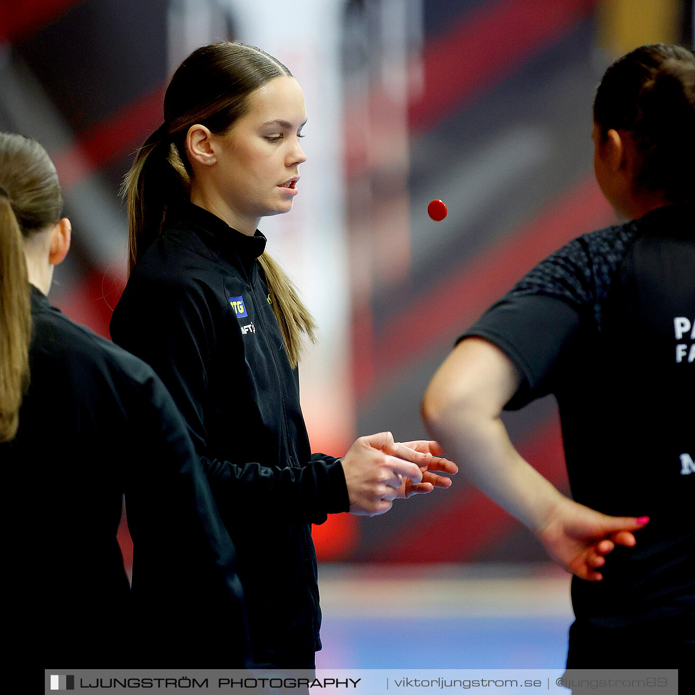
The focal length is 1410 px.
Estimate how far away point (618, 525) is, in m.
1.475
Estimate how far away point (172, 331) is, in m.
1.726
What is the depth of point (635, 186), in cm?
154.4
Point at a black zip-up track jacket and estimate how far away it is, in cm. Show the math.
Position in the image: (236, 411)
Opposite edges: (175, 206), (308, 650)
Size in pixels = sqrt((308 - 175)^2 + (650 - 206)^2) = 463 px
Real size: about 58.2 cm
Distance = focal length * real size / size in pixels = 1410 * 58.2 / 463 = 177.2 cm
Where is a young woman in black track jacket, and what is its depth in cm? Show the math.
Position in the image: (243, 333)
Opposite edges: (191, 58), (310, 666)
Size in pixels = sqrt((310 - 191)^2 + (666 - 58)^2) = 620 px
Real size: about 79.1 cm
Distance = focal length * real size / size in pixels = 1410 * 79.1 / 620 = 179.9 cm
